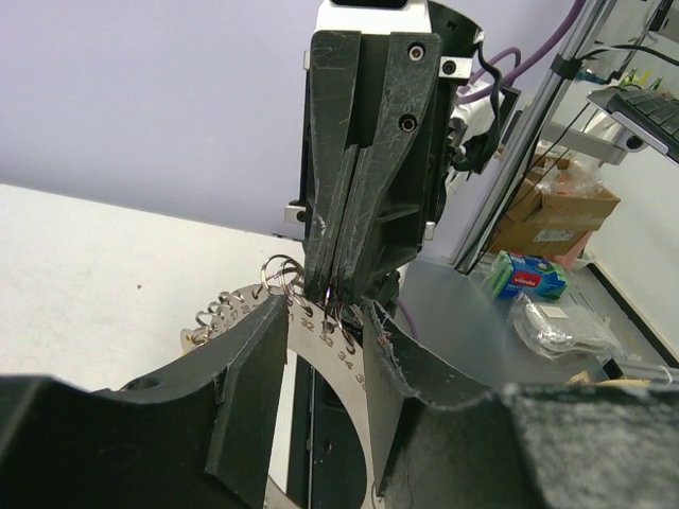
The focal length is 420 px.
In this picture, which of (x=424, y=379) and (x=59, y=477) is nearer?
(x=59, y=477)

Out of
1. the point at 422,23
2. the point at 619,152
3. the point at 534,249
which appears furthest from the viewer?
the point at 534,249

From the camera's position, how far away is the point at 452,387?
73 mm

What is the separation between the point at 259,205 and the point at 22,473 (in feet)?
2.582

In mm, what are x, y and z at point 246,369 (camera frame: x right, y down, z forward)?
(-19, 23, 88)

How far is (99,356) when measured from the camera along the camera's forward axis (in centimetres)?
49.8

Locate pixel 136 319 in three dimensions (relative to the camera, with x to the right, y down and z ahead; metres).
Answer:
(-0.268, 0.081, 0.554)

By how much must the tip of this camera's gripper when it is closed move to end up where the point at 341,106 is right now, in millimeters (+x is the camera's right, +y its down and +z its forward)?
(7, -83, 29)

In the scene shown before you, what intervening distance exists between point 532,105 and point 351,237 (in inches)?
25.59

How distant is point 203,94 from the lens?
677mm

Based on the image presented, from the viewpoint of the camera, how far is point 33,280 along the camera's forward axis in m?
0.561

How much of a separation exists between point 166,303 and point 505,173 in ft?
1.966

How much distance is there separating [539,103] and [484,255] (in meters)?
0.357

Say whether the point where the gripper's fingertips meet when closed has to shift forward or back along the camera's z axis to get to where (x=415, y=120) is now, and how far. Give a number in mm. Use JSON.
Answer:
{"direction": "forward", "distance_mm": 25}

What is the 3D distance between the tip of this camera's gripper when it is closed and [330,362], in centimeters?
3.2

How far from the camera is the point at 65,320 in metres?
0.524

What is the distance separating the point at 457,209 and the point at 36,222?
0.727 metres

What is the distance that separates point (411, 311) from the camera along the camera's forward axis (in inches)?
27.95

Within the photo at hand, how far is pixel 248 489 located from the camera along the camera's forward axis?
0.305ft

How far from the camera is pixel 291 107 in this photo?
691mm

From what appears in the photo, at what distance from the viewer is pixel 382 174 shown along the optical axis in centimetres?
16.7

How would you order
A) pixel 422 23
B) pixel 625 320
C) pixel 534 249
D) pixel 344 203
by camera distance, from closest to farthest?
pixel 344 203 → pixel 422 23 → pixel 534 249 → pixel 625 320

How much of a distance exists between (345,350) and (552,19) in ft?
2.223

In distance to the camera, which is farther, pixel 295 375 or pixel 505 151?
pixel 505 151

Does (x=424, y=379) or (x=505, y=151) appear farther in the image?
(x=505, y=151)

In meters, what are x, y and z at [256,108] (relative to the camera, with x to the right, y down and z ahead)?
(-0.135, -0.250, 0.692)

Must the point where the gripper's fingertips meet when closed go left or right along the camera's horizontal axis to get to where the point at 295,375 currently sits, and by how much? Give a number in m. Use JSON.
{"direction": "left", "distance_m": 0.050}
